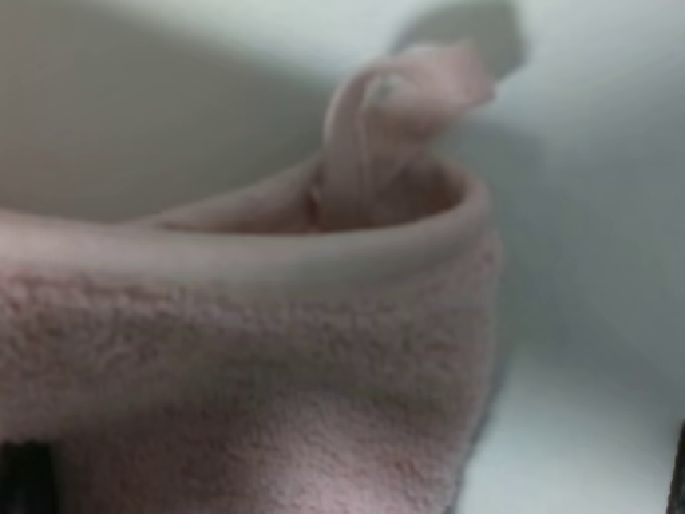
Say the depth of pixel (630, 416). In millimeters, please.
114 millimeters
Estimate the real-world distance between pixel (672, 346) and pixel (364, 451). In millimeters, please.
44 millimeters
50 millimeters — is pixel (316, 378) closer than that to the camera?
no
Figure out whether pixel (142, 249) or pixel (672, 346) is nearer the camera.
pixel (142, 249)
